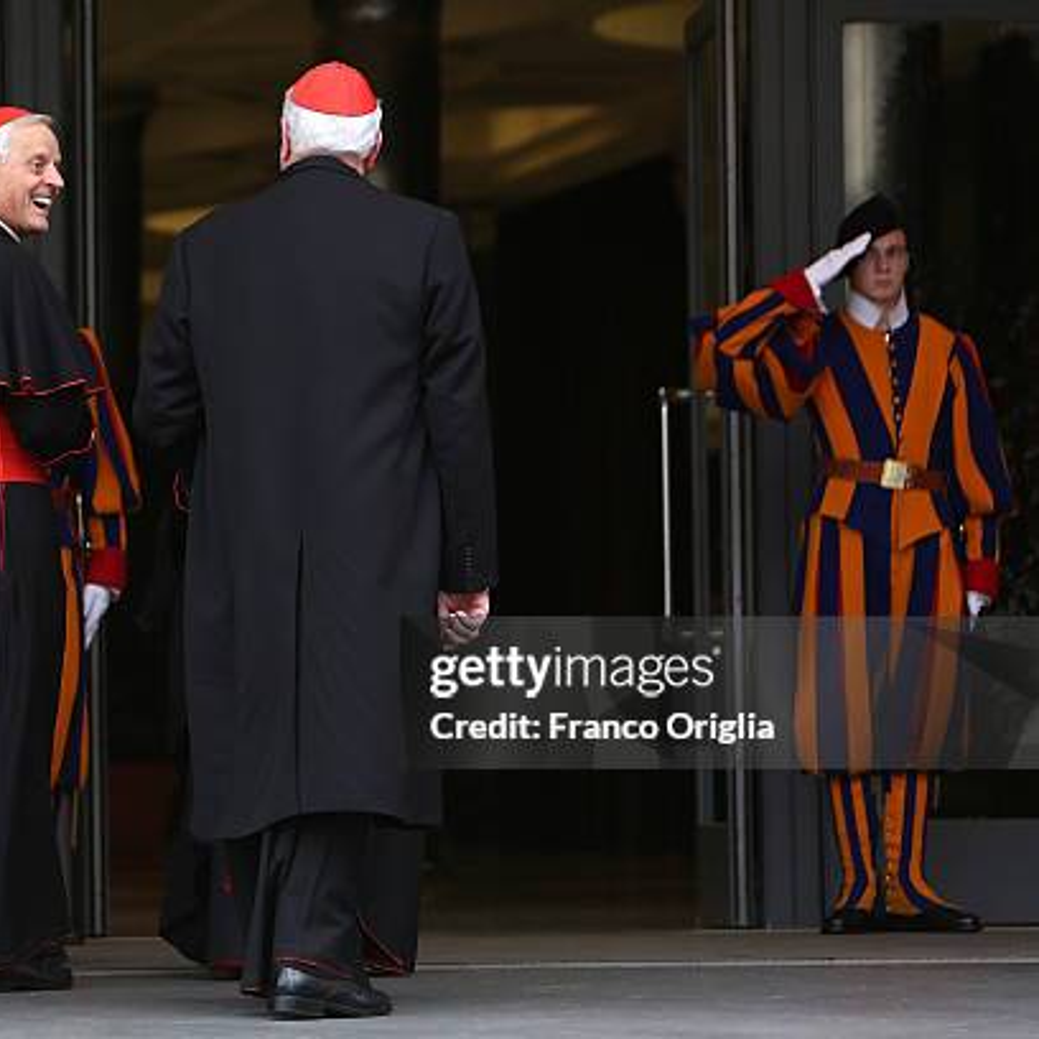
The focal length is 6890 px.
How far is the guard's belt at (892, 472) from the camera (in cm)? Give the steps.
Edge pixels: (826, 475), (941, 475)
Physical size: about 25.2 cm
Size in pixels = 941 - 826 = 115 px
Depth = focal length * physical size / size in pixels = 6890 * 25.2 / 115 = 1509.8 cm
